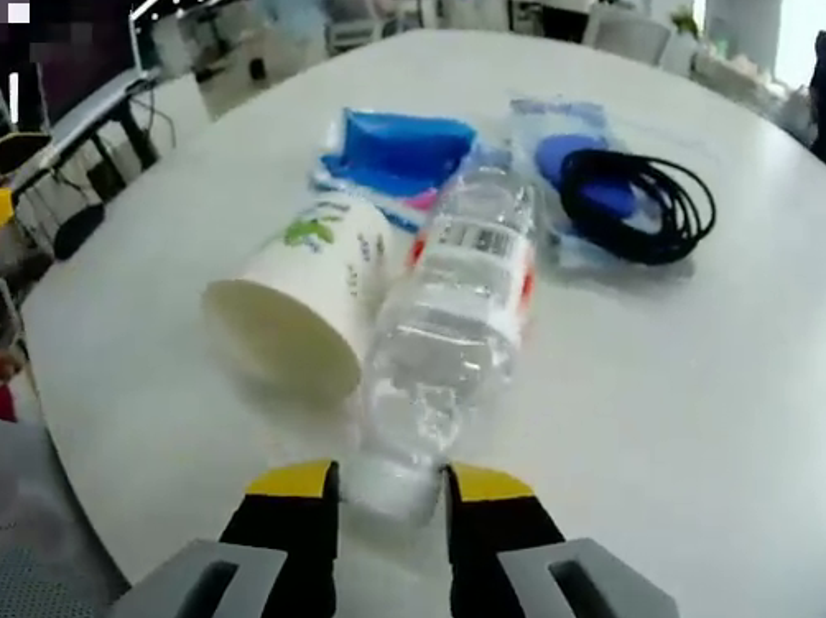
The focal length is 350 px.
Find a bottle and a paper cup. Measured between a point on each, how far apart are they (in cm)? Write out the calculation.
Bottle: at (440, 360), depth ≈ 11.1 cm
Paper cup: at (296, 314), depth ≈ 11.7 cm
Difference in the image plane ≈ 5.0 cm
Depth difference = 11.7 − 11.1 = 0.6 cm
Distance = √(difference in the image plane² + depth difference²) = √(5.0² + 0.6²) = 5.0 cm
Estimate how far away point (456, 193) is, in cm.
14.9
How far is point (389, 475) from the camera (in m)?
0.097
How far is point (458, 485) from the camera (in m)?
0.088
